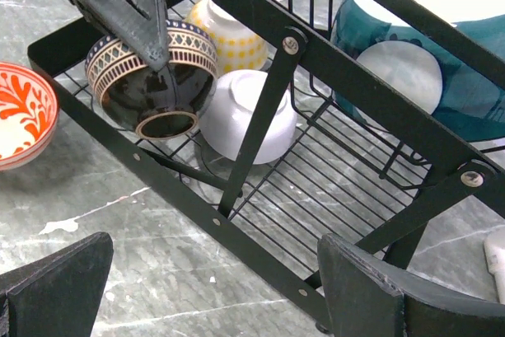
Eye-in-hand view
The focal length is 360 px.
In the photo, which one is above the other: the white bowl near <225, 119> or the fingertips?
The white bowl near <225, 119>.
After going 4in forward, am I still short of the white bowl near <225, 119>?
Yes.
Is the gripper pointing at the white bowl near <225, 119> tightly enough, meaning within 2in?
No.
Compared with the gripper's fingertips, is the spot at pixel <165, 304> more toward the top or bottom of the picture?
Bottom.
